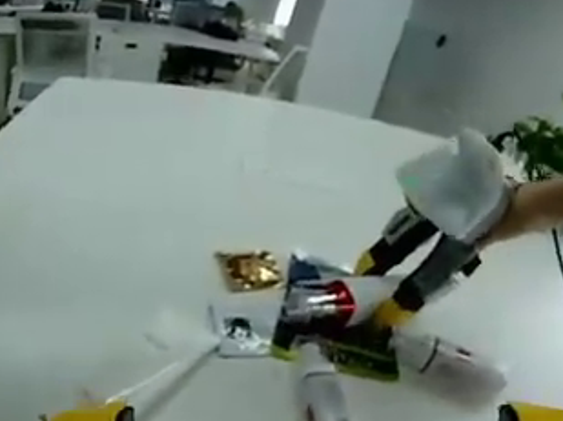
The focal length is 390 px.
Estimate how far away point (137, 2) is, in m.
3.13
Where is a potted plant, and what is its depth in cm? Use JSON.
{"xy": [554, 152], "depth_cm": 89.0}
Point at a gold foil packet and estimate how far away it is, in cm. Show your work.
Position in the image: (255, 270)
Edge pixels: (223, 271), (281, 271)
Apparent size = 281 − 223 = 58 px
Real size ≈ 6.2 cm
Depth = focal length × real size / apparent size = 390 × 6.2 / 58 = 41.7 cm
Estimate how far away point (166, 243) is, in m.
0.40
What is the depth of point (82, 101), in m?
0.72
